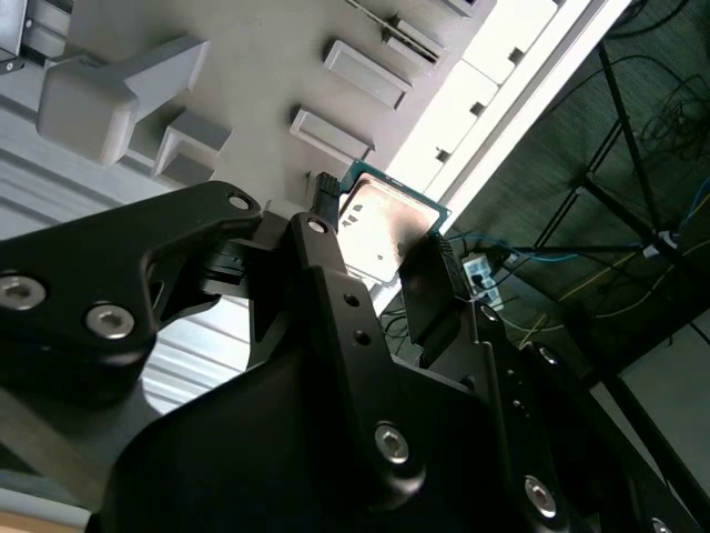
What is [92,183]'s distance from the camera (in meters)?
0.327

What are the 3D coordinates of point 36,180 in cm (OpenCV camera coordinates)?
(-23.7, -6.3, 32.4)

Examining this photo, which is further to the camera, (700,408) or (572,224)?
(572,224)

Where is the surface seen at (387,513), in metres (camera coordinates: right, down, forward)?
(0.005, 0.035, 0.061)

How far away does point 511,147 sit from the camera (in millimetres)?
321

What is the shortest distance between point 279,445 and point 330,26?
26.9 cm

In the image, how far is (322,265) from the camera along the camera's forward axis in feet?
0.308

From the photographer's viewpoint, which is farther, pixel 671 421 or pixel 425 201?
pixel 671 421

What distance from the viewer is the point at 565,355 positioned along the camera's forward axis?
1587 mm

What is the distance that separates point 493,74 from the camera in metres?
0.296

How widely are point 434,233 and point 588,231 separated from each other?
1.357 metres

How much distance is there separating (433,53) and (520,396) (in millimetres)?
229

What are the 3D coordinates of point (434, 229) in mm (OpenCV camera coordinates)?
(28, -12, 151)

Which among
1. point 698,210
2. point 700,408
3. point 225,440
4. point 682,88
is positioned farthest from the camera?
point 698,210

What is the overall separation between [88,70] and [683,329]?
1.366 meters

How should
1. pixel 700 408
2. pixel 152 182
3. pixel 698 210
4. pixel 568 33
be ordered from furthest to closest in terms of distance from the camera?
pixel 698 210
pixel 700 408
pixel 152 182
pixel 568 33

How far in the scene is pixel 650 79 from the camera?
1.110m

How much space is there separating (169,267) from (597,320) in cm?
169.7

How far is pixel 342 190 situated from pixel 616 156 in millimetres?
1314

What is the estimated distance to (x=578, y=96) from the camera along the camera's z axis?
1125 mm

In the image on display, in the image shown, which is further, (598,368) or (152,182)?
(598,368)

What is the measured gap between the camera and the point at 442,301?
13.4 cm

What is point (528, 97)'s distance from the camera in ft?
0.989
